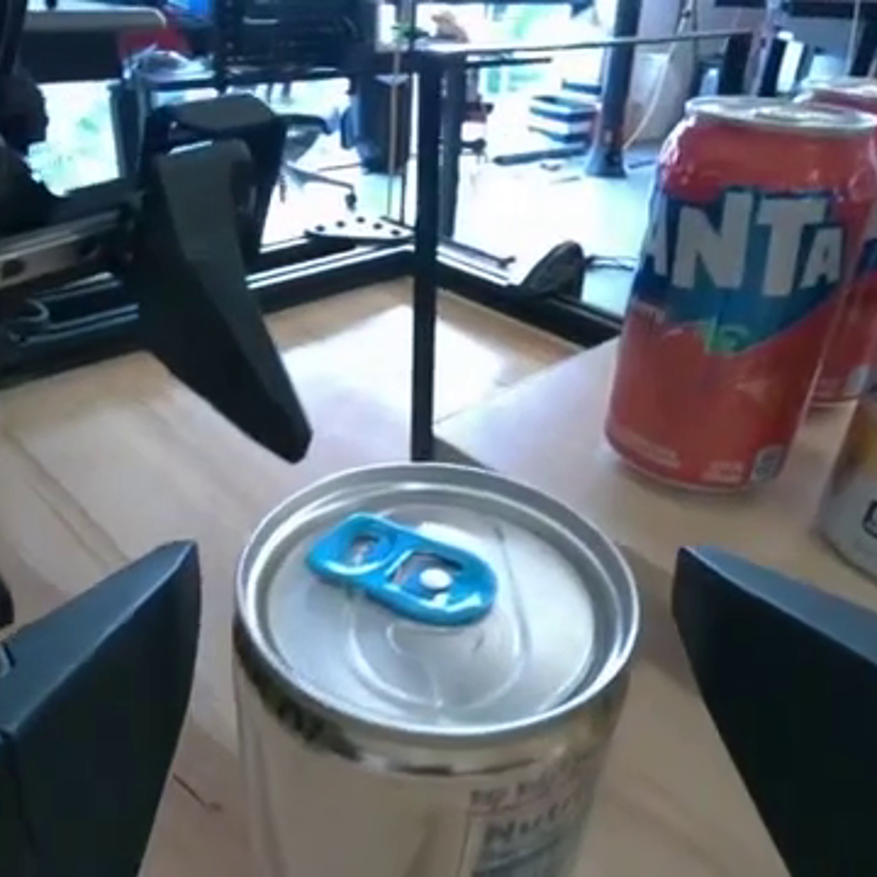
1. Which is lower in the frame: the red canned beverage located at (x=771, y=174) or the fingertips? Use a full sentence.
In the frame, the fingertips appear lower than the red canned beverage located at (x=771, y=174).
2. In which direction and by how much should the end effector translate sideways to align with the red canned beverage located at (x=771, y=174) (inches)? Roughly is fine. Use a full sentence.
The side offset from the fingertips to the red canned beverage located at (x=771, y=174) works out to 4 in right.
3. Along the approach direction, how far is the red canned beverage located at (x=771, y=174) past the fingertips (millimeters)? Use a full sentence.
In the pointing direction, the distance still to close between the jaws and the red canned beverage located at (x=771, y=174) is 135 mm.
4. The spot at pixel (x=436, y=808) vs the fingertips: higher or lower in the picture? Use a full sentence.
The spot at pixel (x=436, y=808) is lower in the picture.
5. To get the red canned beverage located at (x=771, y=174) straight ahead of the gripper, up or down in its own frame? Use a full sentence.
In the gripper frame, pointing straight at the red canned beverage located at (x=771, y=174) requires the gripper to move up.
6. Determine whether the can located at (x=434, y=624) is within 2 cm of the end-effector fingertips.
yes
